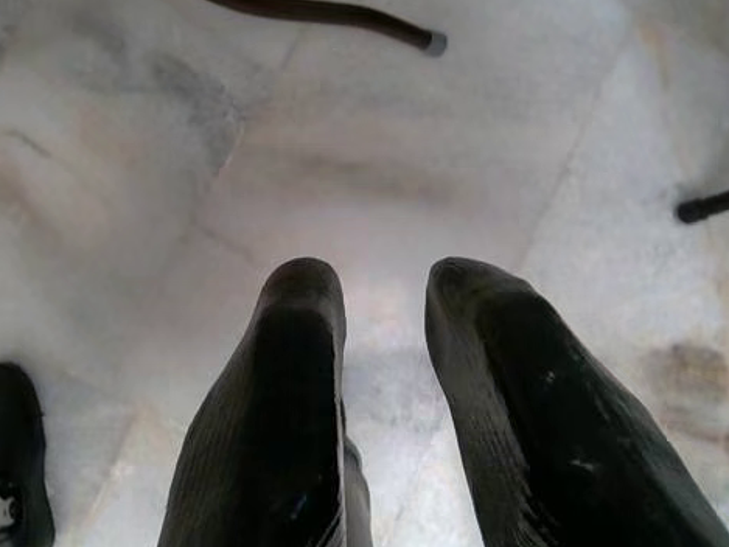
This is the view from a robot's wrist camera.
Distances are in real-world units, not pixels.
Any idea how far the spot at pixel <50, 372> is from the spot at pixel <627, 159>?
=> about 663 millimeters
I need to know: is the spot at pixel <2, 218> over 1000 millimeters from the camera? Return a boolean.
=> false
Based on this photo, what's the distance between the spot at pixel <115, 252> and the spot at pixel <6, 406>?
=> about 183 millimeters
